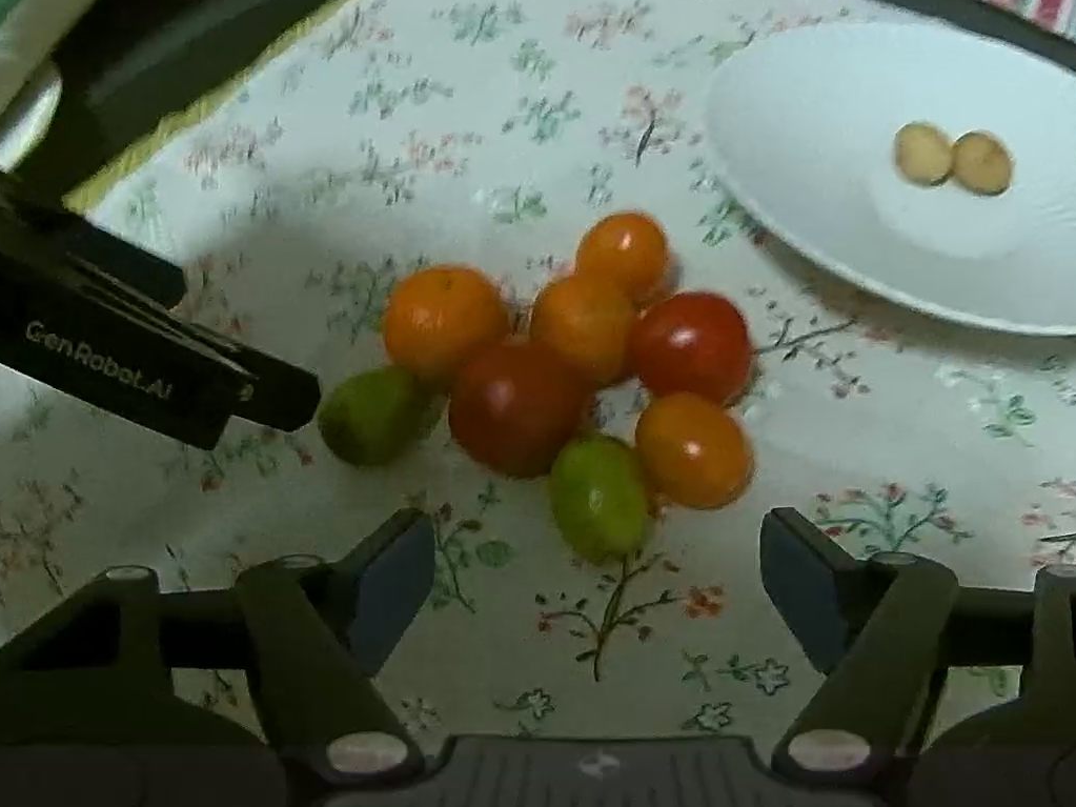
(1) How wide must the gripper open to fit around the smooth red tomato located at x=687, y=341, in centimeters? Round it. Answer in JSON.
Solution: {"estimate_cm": 4}
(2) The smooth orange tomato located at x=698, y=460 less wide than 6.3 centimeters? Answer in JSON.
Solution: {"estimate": true}
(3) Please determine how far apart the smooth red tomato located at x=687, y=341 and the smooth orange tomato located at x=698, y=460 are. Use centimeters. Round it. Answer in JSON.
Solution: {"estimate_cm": 4}
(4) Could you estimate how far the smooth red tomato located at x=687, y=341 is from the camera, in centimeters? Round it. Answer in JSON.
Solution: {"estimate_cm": 23}
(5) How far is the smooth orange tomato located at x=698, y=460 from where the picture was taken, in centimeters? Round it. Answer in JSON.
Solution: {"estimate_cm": 21}
